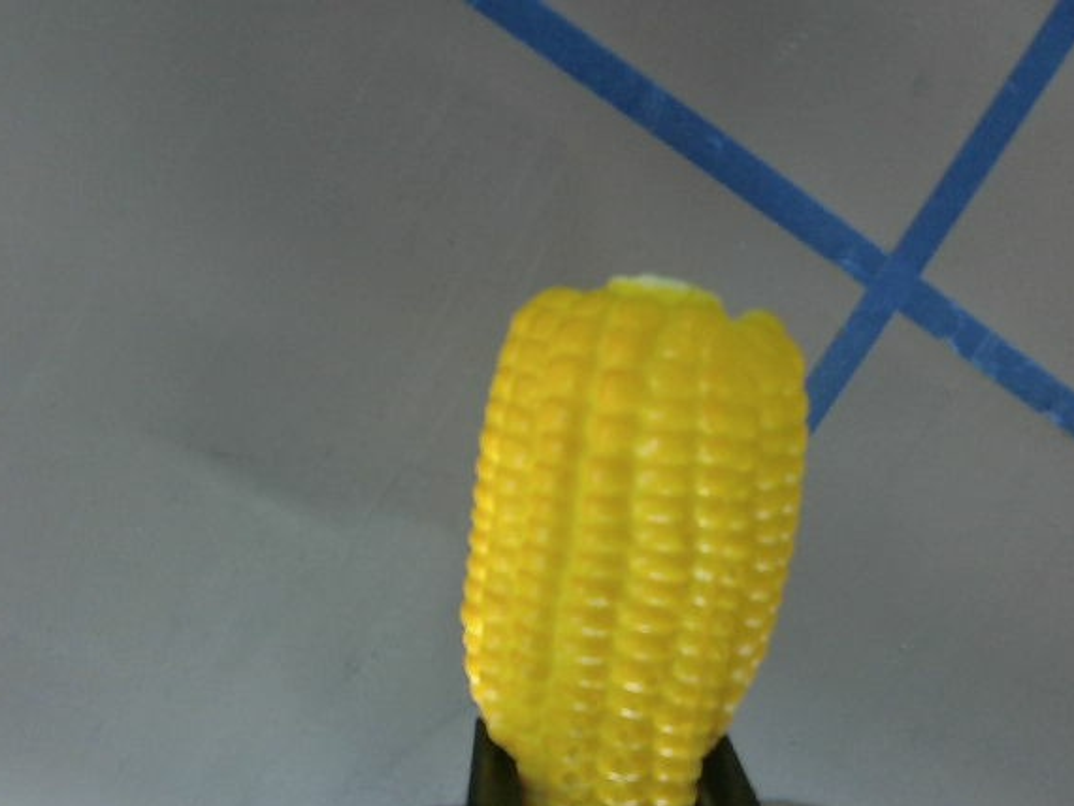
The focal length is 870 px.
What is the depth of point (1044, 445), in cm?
23.6
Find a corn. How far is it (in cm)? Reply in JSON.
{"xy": [645, 437], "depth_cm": 12.4}
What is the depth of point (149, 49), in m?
0.189
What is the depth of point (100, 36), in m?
0.187
